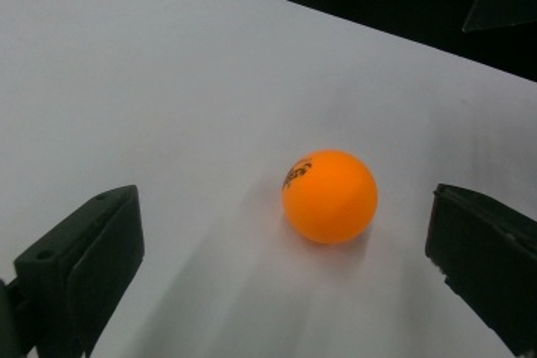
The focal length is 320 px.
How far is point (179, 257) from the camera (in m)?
0.136
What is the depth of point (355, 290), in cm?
13.6
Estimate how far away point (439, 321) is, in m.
0.132
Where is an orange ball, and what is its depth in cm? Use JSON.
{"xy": [328, 190], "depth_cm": 12.4}
